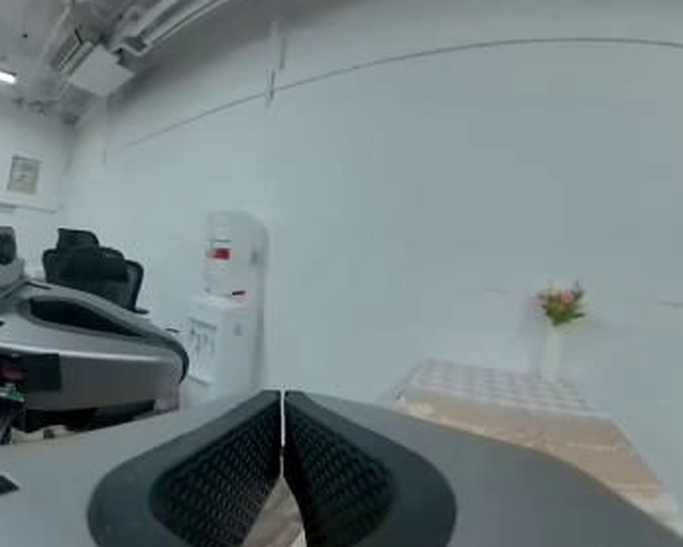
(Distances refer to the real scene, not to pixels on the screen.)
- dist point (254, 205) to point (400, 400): 126 cm
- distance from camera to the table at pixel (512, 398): 83 cm
